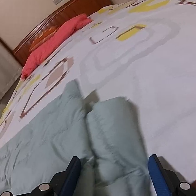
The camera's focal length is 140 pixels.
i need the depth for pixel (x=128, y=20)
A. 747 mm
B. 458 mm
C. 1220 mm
B.
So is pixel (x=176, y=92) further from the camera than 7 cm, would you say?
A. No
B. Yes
B.
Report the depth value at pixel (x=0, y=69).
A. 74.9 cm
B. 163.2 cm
B.
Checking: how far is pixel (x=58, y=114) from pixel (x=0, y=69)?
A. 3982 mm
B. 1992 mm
B.
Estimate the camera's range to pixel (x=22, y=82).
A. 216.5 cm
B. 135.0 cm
B.
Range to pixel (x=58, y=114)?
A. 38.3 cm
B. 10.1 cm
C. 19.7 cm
C.
